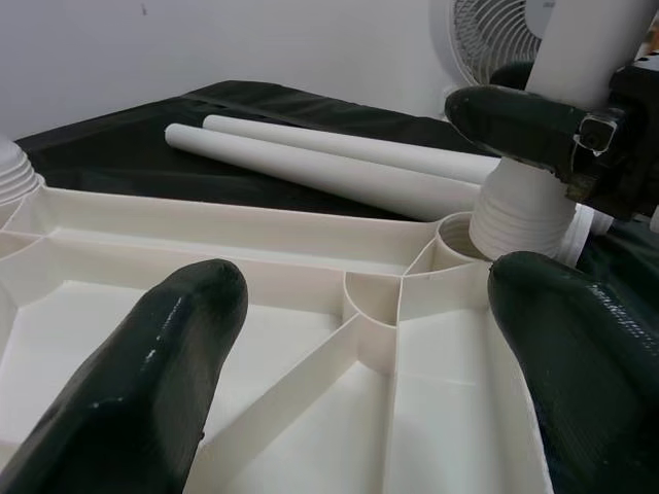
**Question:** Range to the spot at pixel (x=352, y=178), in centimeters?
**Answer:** ~34.3 cm

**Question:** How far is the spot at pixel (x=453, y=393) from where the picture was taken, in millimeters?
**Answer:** ~192 mm

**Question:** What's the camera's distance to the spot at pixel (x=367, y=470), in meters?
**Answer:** ~0.170 m

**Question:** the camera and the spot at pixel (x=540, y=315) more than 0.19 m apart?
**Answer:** no

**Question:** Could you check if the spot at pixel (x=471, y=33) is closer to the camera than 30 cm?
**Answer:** no

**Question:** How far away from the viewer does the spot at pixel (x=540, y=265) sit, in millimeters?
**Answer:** ~85 mm

